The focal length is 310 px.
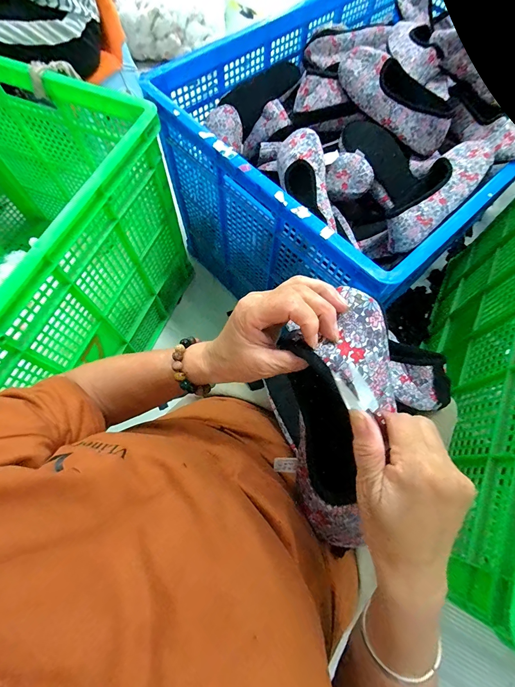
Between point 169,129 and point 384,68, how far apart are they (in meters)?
0.470

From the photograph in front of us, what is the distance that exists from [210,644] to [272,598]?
5.1 cm

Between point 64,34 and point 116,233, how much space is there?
31.45 inches

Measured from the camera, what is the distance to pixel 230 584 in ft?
0.710

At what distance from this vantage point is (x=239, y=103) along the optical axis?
95.2 centimetres

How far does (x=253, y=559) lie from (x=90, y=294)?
0.577 metres

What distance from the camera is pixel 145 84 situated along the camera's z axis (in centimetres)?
64.3

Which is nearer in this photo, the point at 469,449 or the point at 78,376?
the point at 78,376

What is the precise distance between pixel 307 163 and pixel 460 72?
441 millimetres

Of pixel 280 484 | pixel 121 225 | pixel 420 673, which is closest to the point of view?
pixel 420 673

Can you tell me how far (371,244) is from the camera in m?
0.672

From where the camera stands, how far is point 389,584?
0.682ft

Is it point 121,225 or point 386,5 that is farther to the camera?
point 386,5

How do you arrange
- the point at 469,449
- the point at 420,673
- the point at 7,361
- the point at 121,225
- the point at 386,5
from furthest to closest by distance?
1. the point at 386,5
2. the point at 121,225
3. the point at 469,449
4. the point at 7,361
5. the point at 420,673

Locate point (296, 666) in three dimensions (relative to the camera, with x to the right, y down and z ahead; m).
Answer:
(0.025, 0.211, 0.205)

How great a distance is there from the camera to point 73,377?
0.338m

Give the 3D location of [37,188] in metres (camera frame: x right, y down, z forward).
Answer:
(-0.702, -0.495, 1.003)

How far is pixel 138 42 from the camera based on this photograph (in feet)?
4.663

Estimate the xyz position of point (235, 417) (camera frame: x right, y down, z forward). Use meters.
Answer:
(-0.031, 0.102, 0.436)

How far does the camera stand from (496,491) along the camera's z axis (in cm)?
47.1

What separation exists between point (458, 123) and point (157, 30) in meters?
1.460

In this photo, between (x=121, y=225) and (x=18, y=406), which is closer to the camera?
(x=18, y=406)

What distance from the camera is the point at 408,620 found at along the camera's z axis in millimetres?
207
